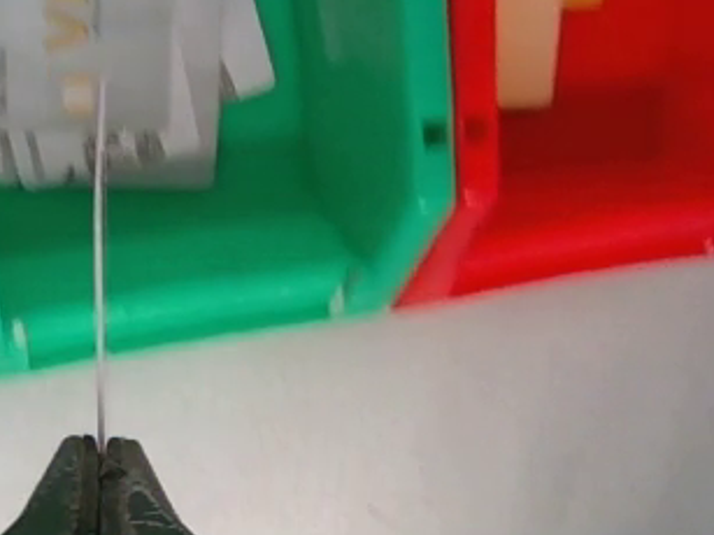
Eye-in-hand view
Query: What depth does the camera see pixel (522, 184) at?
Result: Looking through the camera, pixel (522, 184) is about 0.34m away.
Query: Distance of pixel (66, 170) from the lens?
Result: The depth of pixel (66, 170) is 0.29m.
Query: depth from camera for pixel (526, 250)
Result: The estimated depth of pixel (526, 250) from the camera is 0.31m.
